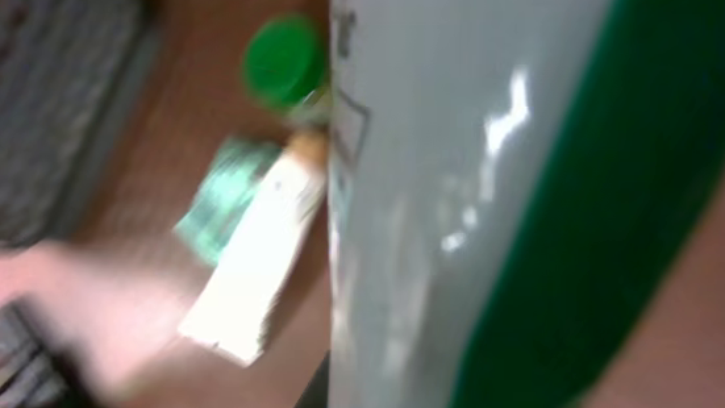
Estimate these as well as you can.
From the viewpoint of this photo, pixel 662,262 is 0.297 m away.
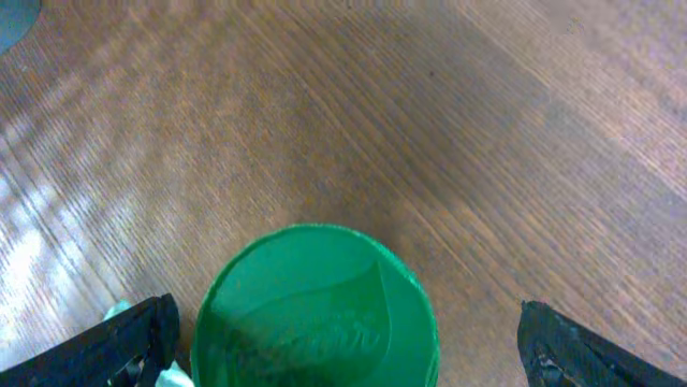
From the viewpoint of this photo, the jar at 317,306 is 0.092 m away.
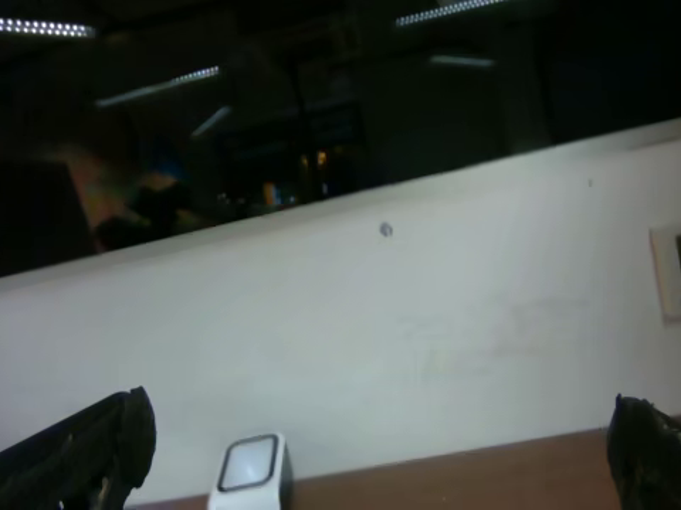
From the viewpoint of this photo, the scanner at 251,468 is 0.604 m away.
